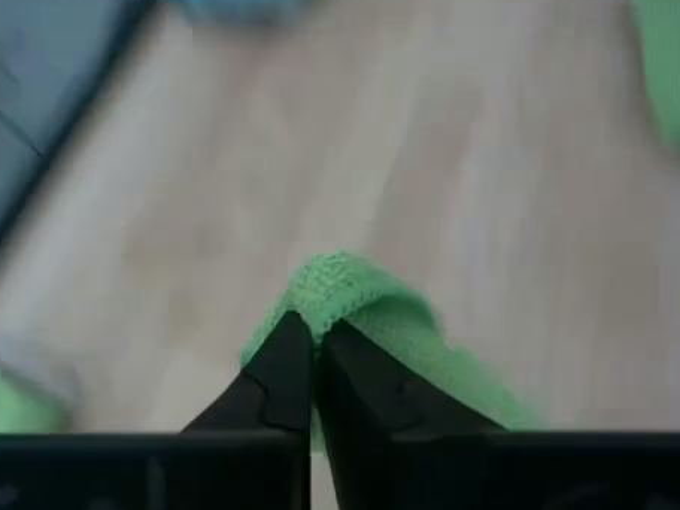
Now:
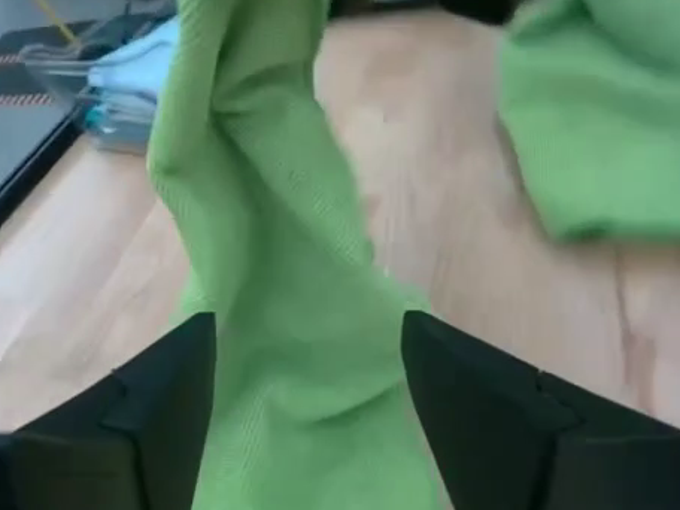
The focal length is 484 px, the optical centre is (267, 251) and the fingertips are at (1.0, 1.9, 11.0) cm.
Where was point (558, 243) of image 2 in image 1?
[672, 153]
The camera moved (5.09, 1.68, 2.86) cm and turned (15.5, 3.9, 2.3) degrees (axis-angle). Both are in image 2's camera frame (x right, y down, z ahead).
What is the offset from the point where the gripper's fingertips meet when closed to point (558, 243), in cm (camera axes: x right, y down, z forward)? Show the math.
In image 1: (672, 153)
Lens distortion: small
With the camera's turn undone = (672, 153) rotated by (-15.5, -3.9, -2.3) degrees = (610, 273)
Disparity in x = 610 − 558 = 52 px
Pixels from centre = 610 − 267 = 343 px
Depth = (focal length × move right − pixels from centre × move ahead) ÷ disparity = (484 × 5.09 − 343 × 2.86) ÷ 52 = (2463.56 − 980.98) ÷ 52 = 1482.58 ÷ 52 = 28.5 cm
Right of the camera ≈ 17.3 cm
Down from the camera ≈ -0.5 cm
From the fingertips = (right, down, depth) − fingertips = (17.3, -0.5, 28.5) − (1.0, 1.9, 11.0) = (16.3, -2.4, 17.5) cm
Would the fingertips close on that exact spot? no
